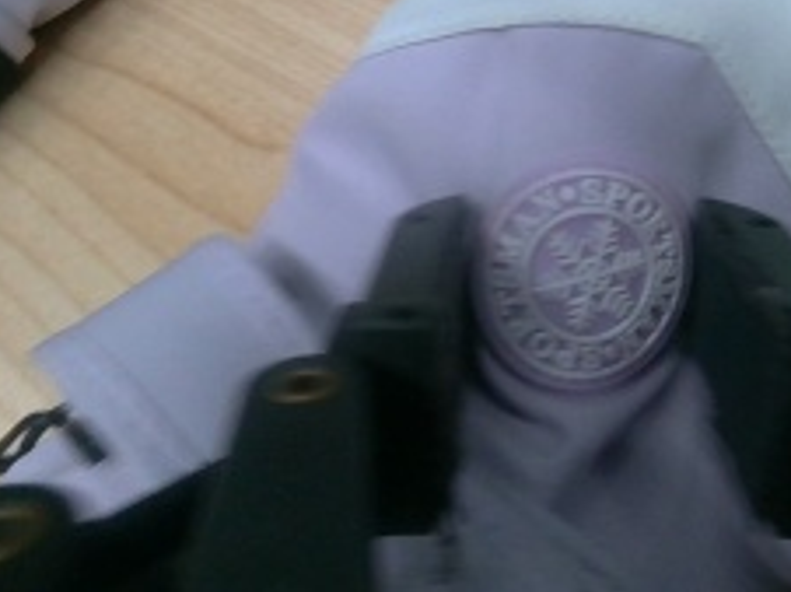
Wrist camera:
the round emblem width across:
25 mm
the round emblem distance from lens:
93 mm
